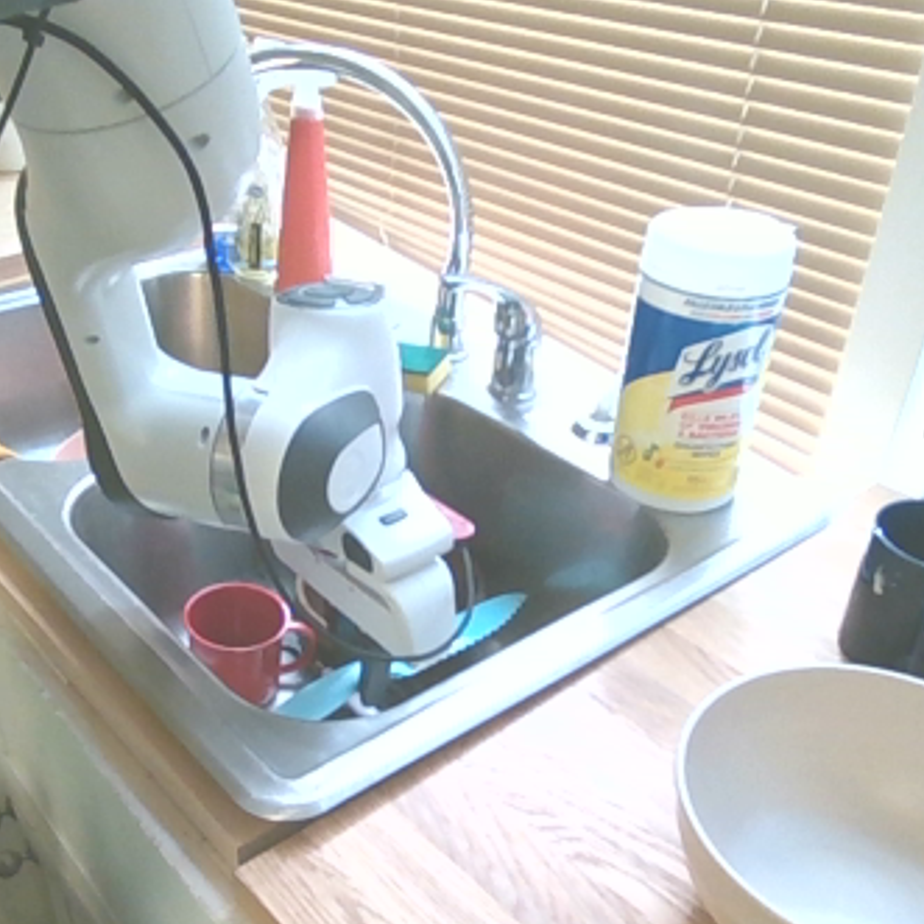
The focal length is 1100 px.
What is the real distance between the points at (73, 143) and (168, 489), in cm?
24.4
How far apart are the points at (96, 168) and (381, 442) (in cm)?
26.6
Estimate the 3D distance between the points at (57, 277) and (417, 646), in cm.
33.9
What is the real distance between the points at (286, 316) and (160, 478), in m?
0.126
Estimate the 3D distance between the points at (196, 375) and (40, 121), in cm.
23.3
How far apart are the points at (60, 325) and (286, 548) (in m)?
0.317
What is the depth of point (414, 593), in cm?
74.1
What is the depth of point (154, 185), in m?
0.472
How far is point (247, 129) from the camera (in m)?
0.482
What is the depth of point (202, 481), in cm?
65.3
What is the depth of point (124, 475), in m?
0.678
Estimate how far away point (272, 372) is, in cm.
65.7
